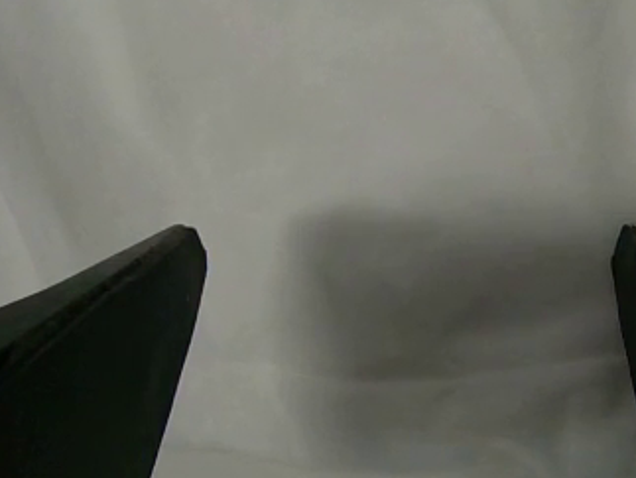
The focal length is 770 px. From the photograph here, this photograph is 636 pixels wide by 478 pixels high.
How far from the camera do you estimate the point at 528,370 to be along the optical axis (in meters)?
0.161

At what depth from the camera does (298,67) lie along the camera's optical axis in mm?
167

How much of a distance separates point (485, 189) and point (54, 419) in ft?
0.289

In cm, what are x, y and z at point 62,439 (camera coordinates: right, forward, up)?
(-3.1, 10.4, -2.5)

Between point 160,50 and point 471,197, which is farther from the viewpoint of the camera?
point 160,50

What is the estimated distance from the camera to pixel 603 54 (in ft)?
0.428

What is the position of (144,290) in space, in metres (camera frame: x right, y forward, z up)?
(-0.027, 0.128, -0.008)

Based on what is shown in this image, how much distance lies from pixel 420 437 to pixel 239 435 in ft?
0.182

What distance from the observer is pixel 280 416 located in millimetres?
205

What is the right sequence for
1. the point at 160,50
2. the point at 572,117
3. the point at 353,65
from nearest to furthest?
1. the point at 572,117
2. the point at 353,65
3. the point at 160,50

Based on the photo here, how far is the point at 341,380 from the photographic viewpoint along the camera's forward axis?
190mm

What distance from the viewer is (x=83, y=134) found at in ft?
0.687

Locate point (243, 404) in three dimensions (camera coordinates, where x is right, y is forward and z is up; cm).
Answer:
(-1.8, 21.1, -4.3)

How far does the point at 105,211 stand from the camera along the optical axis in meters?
0.214

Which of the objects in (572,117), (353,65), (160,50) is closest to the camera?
(572,117)

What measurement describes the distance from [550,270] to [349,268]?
0.047 meters

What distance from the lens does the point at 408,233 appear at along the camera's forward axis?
16.6 cm

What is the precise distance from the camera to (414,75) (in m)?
0.152

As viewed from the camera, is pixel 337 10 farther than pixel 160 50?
No

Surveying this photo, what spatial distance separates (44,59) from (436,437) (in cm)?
13.7

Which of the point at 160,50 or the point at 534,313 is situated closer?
the point at 534,313

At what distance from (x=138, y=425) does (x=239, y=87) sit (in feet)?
0.265

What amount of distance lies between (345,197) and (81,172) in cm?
8.0
